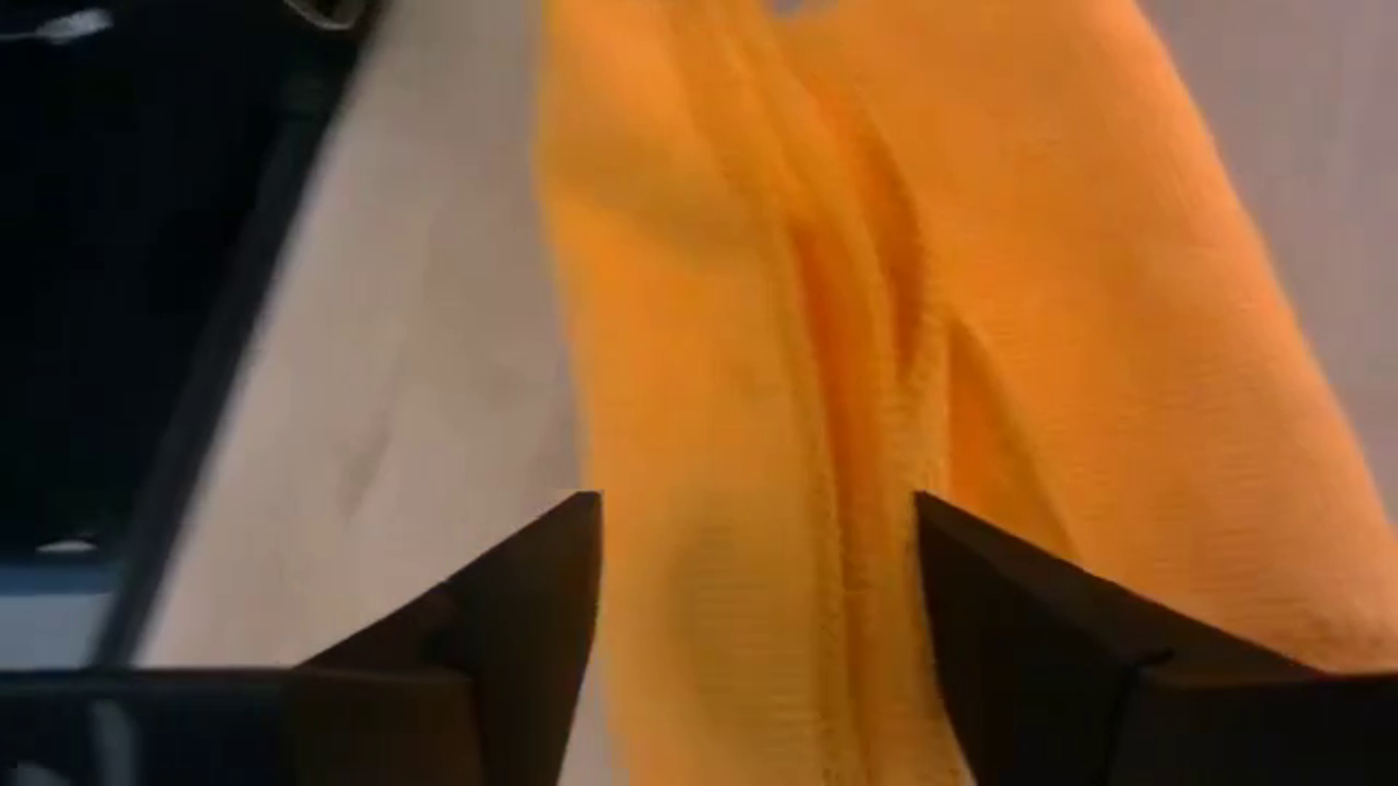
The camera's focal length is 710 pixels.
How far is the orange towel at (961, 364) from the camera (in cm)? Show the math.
Actual size ≈ 13.2 cm
Edges: (584, 415), (1294, 321)
Size in the image = sqrt((1294 - 584)^2 + (415 - 321)^2) = 716 px
Distance = focal length * actual size / size in the image = 710 * 13.2 / 716 = 13.1 cm
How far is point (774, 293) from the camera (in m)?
0.14
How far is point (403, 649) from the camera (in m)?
0.06
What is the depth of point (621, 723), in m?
0.14
